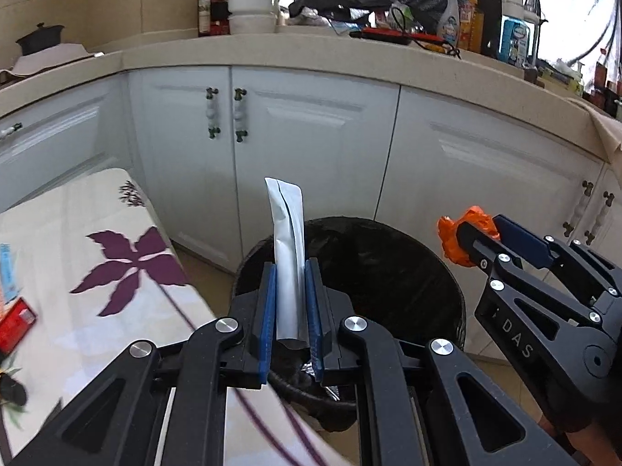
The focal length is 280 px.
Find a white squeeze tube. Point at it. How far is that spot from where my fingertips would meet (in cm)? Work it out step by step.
Where the fingertips would meet: at (289, 274), depth: about 13.1 cm
White squeeze tube: at (286, 246), depth: about 13.0 cm
Ahead = object depth - fingertip depth = 13.0 - 13.1 = -0.1 cm
Right of the fingertips: about -0.1 cm
Down from the fingertips: about -1.4 cm
Straight-line distance = sqrt(ahead^2 + right^2 + down^2) = sqrt((-0.1)^2 + (-0.1)^2 + (-1.4)^2) = 1.4 cm
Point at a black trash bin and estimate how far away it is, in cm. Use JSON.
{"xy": [401, 274], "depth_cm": 37.9}
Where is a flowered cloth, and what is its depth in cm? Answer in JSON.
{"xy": [57, 260], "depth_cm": 20.9}
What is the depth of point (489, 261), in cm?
12.0
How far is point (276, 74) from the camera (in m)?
0.494
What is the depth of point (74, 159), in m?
0.607
